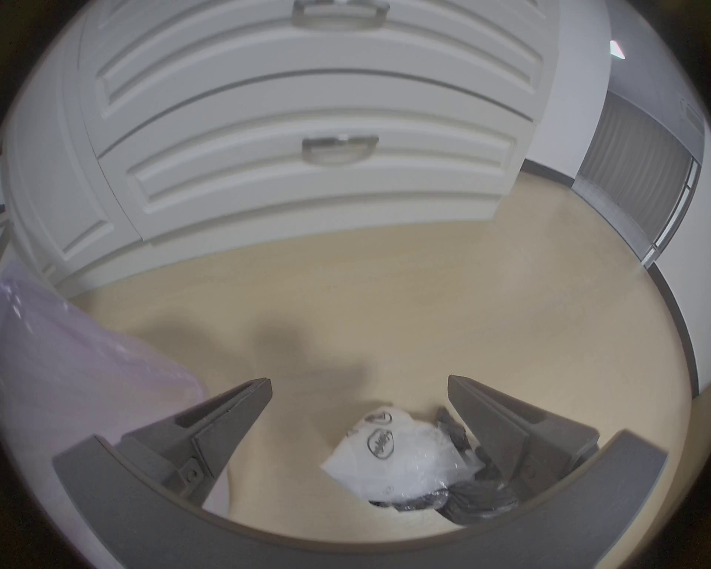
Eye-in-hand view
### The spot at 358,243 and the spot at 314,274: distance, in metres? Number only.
0.104

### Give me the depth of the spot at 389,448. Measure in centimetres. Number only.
11.5

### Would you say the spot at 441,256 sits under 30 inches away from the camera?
Yes.

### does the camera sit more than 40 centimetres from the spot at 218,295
No.

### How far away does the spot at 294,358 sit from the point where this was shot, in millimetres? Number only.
223

